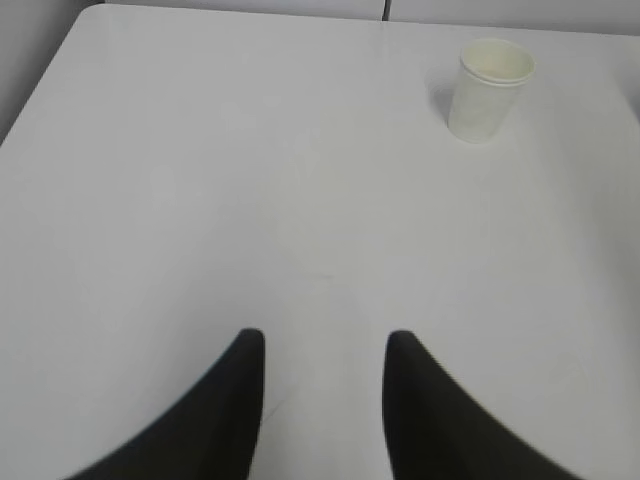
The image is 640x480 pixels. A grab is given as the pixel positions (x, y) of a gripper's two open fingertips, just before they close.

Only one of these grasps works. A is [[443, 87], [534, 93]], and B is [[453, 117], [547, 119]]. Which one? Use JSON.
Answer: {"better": "A", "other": "misses"}

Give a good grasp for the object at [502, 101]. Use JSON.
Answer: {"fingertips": [[444, 72], [533, 97]]}

